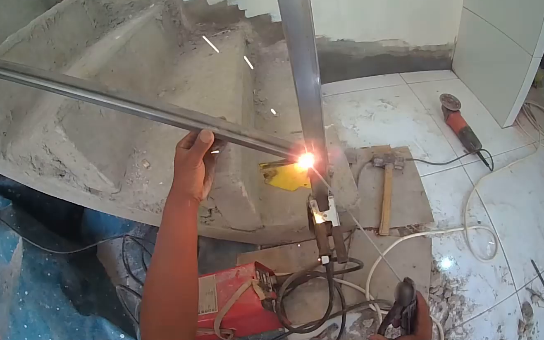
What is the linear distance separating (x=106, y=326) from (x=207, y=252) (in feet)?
1.340

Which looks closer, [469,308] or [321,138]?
[321,138]

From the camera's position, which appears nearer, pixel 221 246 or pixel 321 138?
pixel 321 138

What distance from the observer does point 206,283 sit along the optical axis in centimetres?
49.9

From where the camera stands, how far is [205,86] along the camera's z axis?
64.5 centimetres

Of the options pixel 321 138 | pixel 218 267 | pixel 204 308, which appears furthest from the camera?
pixel 218 267

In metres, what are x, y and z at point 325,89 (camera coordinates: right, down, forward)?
(0.242, -0.362, 1.095)

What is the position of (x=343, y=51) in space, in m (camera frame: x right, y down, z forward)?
(0.313, -0.524, 1.012)

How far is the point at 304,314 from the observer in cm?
58.8

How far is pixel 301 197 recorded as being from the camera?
1.976ft

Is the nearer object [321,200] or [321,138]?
[321,138]

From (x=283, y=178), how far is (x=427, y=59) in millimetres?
1114

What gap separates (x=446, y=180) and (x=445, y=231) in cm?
19.2

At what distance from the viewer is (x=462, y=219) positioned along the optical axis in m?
0.628

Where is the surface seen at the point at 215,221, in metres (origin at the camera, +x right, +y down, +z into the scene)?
(-0.133, 0.120, 0.581)

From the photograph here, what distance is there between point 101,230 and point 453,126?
57.79 inches

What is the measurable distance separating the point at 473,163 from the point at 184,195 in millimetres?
938

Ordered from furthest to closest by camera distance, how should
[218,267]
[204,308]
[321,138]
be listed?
1. [218,267]
2. [204,308]
3. [321,138]

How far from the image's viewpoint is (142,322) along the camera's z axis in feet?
0.915

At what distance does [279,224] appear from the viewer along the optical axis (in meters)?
0.622

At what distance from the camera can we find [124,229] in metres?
0.865

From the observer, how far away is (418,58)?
1.033 metres

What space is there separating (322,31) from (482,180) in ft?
2.819
